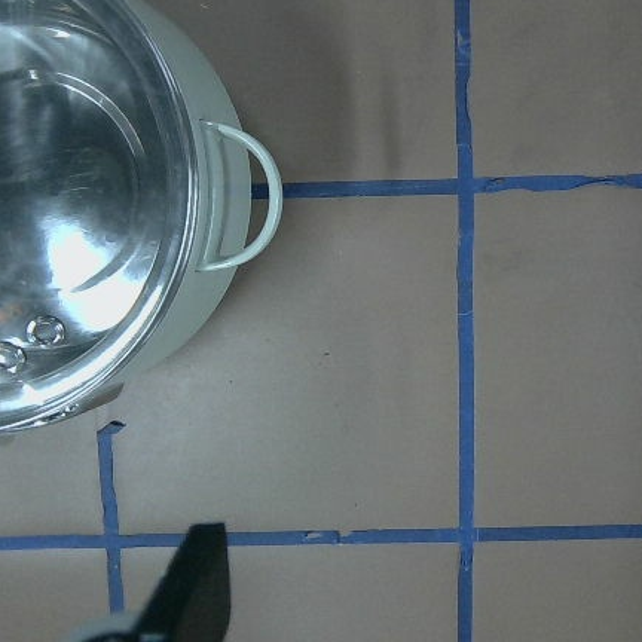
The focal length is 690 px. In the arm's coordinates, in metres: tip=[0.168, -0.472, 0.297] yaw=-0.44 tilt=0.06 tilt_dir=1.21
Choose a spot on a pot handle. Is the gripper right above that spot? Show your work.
Pot handle: pixel (275, 185)
Going straight down, the gripper lands at: (403, 348)
Gap right in the image: about -0.063 m
Gap up in the image: about 0.099 m
Image right, in the arm's axes = (cos(yaw), sin(yaw)) = (cos(-0.44), sin(-0.44)) = (0.905, -0.426)
Image up, in the arm's axes = (-sin(yaw), cos(yaw)) = (0.426, 0.905)
Move = gap right * image right + gap up * image up = -0.063 * (0.905, -0.426) + 0.099 * (0.426, 0.905) = (-0.015, 0.116) m
Goal = tip + move = (0.168, -0.472) + (-0.015, 0.116) = (0.153, -0.356) m
Distance to move = sqrt((-0.015)^2 + 0.116^2) = 0.117 m
Lined up (within 0.02 m)? 0.117 >= 0.02, so no
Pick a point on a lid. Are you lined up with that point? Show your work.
Lid: pixel (46, 121)
Going straight down, the gripper lands at: (403, 348)
Gap right in the image: about -0.209 m
Gap up in the image: about 0.146 m
Image right, in the arm's axes = (cos(yaw), sin(yaw)) = (cos(-0.44), sin(-0.44)) = (0.905, -0.426)
Image up, in the arm's axes = (-sin(yaw), cos(yaw)) = (0.426, 0.905)
Move = gap right * image right + gap up * image up = -0.209 * (0.905, -0.426) + 0.146 * (0.426, 0.905) = (-0.127, 0.221) m
Goal = tip + move = (0.168, -0.472) + (-0.127, 0.221) = (0.041, -0.251) m
Distance to move = sqrt((-0.127)^2 + 0.221^2) = 0.255 m
Lined up (within 0.02 m)? 0.255 >= 0.02, so no
